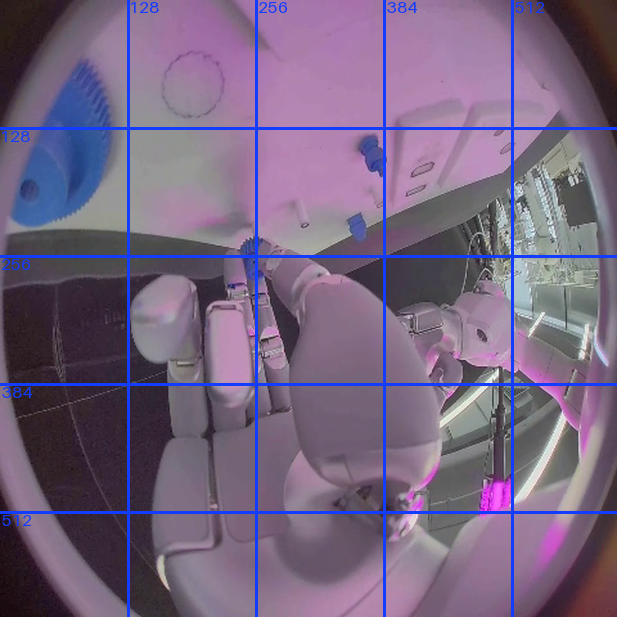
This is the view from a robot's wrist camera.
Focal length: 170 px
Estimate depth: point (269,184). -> Approx. 10.3 cm.
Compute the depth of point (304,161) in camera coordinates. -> Approx. 9.3 cm.
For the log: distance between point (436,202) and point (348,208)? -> Approx. 17.9 cm.
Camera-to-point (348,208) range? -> Approx. 17.4 cm.
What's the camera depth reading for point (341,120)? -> Approx. 7.0 cm.
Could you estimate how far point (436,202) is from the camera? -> Approx. 21.2 cm.
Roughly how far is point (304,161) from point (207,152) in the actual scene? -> Approx. 5.7 cm.
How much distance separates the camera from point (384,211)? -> Approx. 20.5 cm.
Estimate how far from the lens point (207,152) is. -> Approx. 6.3 cm.
